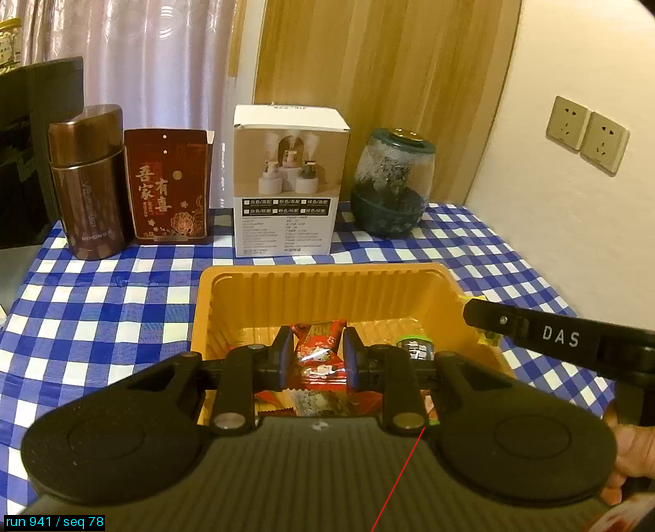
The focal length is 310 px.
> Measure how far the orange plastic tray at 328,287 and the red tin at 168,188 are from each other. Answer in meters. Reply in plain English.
Roughly 0.237 m in a straight line.
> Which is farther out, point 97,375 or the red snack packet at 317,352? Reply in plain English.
My answer is point 97,375.
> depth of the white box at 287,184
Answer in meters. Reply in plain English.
It's about 0.359 m away.
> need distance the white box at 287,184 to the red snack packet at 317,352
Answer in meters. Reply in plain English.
About 0.256 m.
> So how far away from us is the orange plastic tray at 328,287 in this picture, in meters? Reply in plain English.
Maybe 0.320 m.
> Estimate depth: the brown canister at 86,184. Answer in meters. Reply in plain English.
0.290 m, roughly.
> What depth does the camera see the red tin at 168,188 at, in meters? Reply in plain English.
0.350 m or so.
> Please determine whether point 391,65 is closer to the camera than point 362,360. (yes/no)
no
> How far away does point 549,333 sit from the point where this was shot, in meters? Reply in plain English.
0.107 m from the camera.
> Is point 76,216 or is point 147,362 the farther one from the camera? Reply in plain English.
Point 76,216 is farther.
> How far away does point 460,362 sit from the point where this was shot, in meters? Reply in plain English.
Around 0.086 m.
